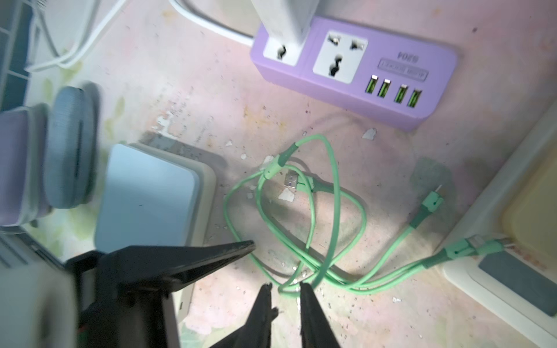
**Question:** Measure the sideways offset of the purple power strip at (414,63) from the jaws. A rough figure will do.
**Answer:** 10 cm right.

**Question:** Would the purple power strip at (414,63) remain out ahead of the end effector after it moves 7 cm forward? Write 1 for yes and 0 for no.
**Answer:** 1

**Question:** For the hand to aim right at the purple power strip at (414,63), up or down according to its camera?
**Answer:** Up.

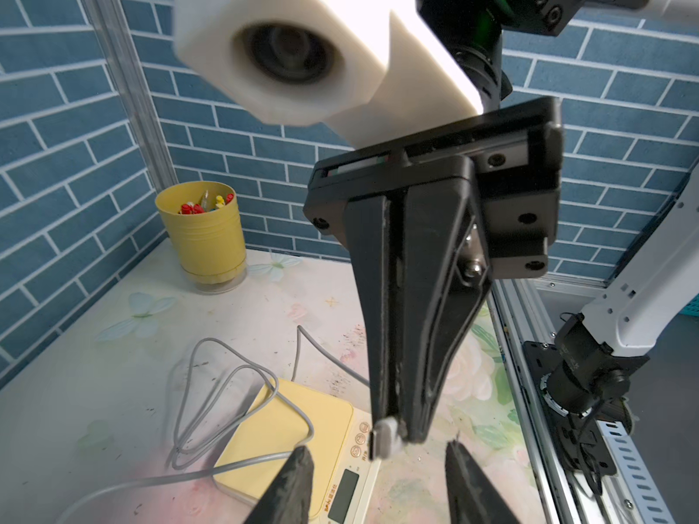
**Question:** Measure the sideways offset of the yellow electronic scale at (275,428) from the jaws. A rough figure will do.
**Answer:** 12 cm left.

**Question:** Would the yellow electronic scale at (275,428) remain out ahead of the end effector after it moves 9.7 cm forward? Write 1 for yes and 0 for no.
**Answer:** 1

